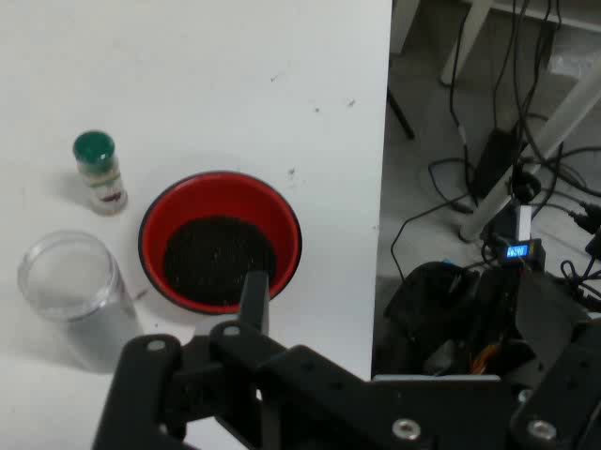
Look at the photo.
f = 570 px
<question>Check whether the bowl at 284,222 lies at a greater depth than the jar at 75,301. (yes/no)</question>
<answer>Yes</answer>
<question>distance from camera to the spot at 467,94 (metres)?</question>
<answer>1.448 metres</answer>
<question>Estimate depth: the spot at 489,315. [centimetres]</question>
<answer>86.2 centimetres</answer>
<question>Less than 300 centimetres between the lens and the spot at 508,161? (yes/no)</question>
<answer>Yes</answer>
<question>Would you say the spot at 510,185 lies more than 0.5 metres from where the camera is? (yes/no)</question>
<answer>Yes</answer>
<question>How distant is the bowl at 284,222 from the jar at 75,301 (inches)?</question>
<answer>9.3 inches</answer>
